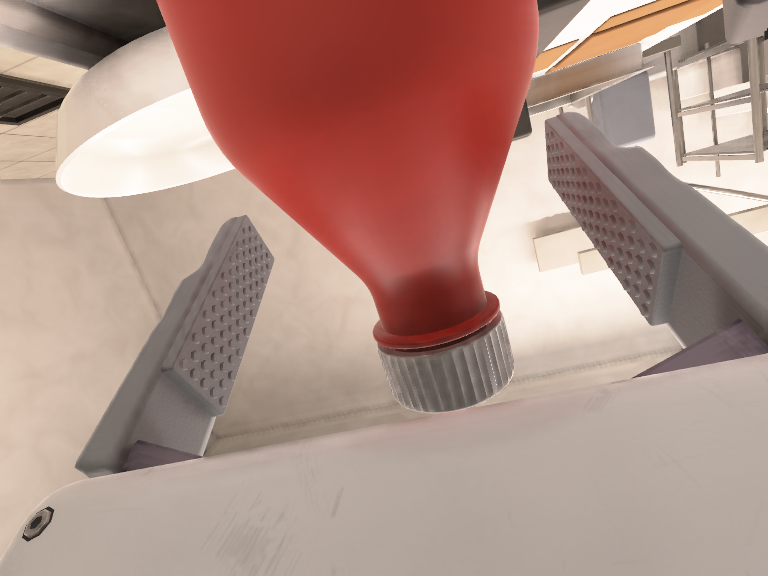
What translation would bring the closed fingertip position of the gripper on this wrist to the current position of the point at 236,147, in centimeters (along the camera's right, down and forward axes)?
(-3.1, 0.6, -6.8)

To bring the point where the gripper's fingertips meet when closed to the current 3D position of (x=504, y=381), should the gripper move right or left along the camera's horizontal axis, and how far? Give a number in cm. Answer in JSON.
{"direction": "right", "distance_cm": 2.6}

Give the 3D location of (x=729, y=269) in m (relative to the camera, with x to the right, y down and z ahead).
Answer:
(0.055, -0.003, 0.064)

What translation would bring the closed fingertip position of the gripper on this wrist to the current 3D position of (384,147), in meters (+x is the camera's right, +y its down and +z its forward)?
(-0.003, 0.009, -0.076)

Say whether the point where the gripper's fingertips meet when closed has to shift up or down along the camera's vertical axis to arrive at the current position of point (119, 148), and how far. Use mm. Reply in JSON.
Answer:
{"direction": "up", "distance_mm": 81}

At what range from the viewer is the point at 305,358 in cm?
472.7

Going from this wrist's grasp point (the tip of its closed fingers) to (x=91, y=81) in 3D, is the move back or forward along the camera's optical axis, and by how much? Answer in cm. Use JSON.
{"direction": "forward", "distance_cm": 6.2}

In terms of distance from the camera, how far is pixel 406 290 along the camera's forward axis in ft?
0.297

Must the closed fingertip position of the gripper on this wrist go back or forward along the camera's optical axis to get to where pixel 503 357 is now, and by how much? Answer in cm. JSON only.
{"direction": "back", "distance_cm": 4.4}

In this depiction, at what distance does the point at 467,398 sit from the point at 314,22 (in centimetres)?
7.9

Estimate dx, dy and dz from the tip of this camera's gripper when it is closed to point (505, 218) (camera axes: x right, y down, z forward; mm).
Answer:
(1200, -657, 3843)

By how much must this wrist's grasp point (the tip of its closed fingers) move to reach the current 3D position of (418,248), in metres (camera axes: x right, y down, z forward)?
(0.004, 0.024, -0.060)

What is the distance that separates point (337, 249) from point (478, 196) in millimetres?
32

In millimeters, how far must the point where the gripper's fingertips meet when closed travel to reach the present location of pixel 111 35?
218

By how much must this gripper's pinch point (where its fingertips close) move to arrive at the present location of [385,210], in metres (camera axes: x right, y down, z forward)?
(-0.003, 0.017, -0.067)

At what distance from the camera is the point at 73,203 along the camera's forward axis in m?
4.082

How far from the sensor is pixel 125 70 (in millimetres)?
197

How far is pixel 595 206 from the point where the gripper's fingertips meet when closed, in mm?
67

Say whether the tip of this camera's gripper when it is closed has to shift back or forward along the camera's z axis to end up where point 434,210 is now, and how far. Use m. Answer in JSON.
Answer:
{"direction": "back", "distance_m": 0.065}
